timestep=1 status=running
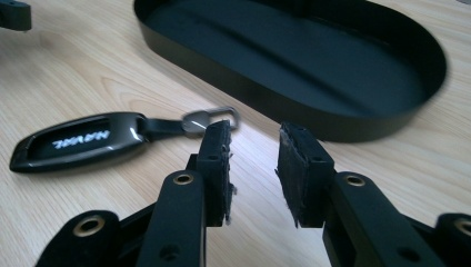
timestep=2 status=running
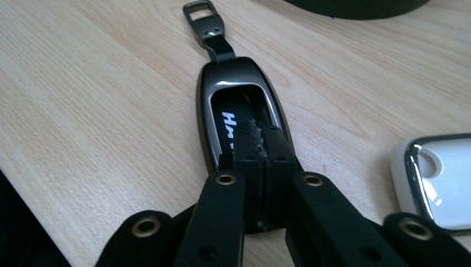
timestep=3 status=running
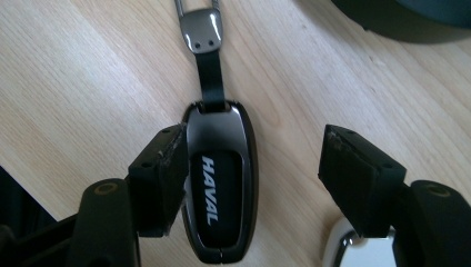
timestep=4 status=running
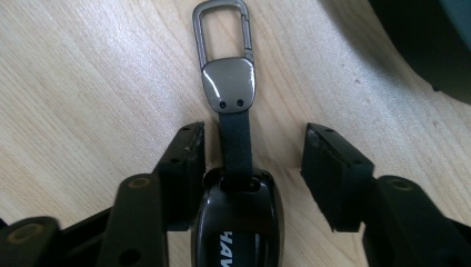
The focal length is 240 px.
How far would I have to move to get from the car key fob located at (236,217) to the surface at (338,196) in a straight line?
4.4 cm

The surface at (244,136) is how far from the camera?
9.6 cm

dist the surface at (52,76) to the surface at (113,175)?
5.0 cm

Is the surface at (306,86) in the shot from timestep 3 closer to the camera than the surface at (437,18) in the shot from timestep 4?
No

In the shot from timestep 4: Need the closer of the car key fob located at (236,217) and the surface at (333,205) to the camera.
The surface at (333,205)

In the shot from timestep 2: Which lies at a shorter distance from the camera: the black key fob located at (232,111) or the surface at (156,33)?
The black key fob located at (232,111)

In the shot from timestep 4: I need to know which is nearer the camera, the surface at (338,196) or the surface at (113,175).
The surface at (338,196)

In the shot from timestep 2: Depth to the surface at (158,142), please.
12.3 cm

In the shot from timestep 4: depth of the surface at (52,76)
10.3 cm

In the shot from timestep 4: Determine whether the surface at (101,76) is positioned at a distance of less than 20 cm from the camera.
Yes

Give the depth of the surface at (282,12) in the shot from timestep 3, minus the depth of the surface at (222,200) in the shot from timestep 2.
6.3 cm

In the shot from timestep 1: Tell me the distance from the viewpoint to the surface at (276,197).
14.9 cm

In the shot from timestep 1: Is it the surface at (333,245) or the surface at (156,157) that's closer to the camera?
The surface at (333,245)

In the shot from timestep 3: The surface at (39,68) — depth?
12.6 cm

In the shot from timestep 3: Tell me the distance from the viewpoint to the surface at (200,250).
12.6 cm

